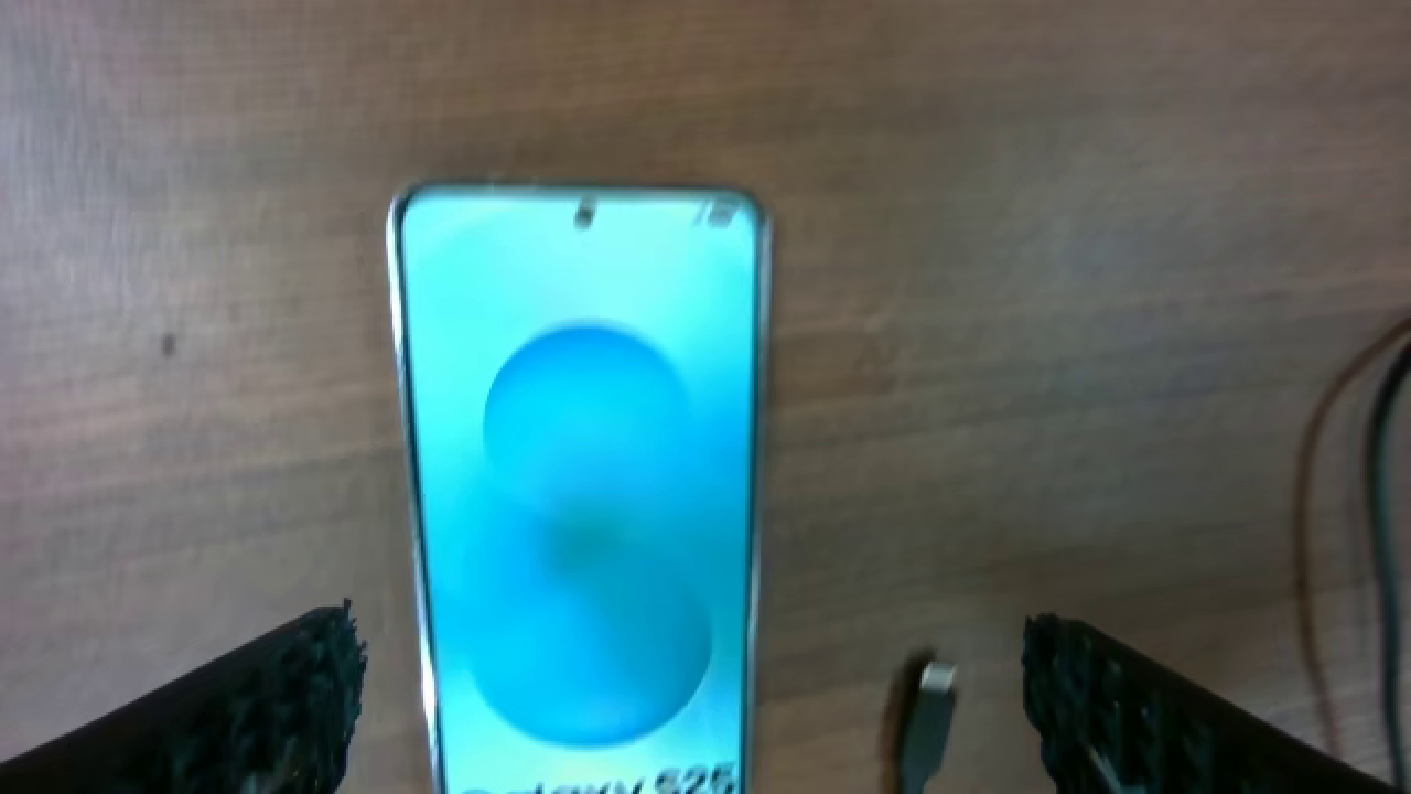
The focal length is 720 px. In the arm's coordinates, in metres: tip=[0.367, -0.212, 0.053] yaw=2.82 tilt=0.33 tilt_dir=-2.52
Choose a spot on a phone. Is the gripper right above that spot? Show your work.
Phone: at (580, 294)
Spot straight below the gripper: (648, 510)
Offset right in the picture ≈ -0.013 m
Offset up in the picture ≈ 0.045 m
Picture right, in the arm's axes = (cos(yaw), sin(yaw)) = (cos(2.82), sin(2.82)) = (-0.949, 0.316)
Picture up, in the arm's axes = (-sin(yaw), cos(yaw)) = (-0.316, -0.949)
Move = offset right × picture right + offset up × picture up = -0.013 × (-0.949, 0.316) + 0.045 × (-0.316, -0.949) = (-0.002, -0.047) m
Target = tip + move = (0.367, -0.212) + (-0.002, -0.047) = (0.365, -0.259) m
Length of the move = √((-0.002)² + (-0.047)²) = 0.047 m
Lined up (within 0.02 m)? 0.047 ≥ 0.02, so no
